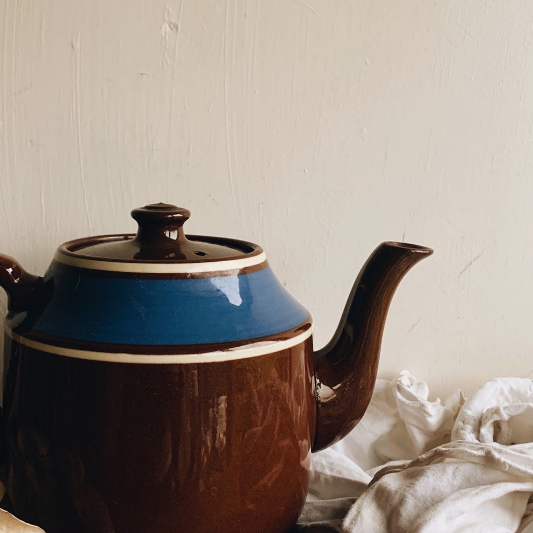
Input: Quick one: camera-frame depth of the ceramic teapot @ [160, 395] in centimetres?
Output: 42.9 cm
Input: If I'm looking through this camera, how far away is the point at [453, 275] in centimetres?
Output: 59.8 cm
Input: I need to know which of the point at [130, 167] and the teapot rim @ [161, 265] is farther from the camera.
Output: the point at [130, 167]
